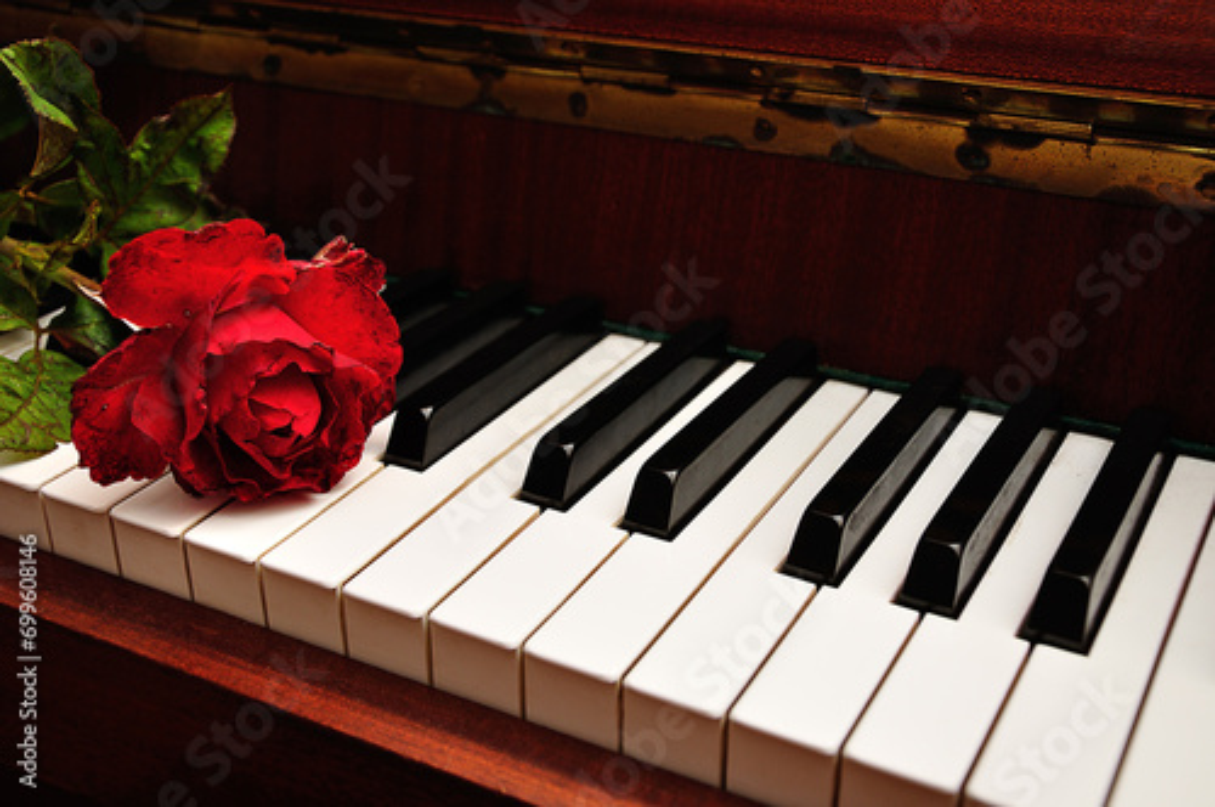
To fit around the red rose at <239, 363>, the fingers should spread 85 millimetres.
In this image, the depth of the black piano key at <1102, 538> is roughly 490 millimetres.
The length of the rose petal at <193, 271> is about 48 millimetres.
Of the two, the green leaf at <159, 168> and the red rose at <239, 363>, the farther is the green leaf.
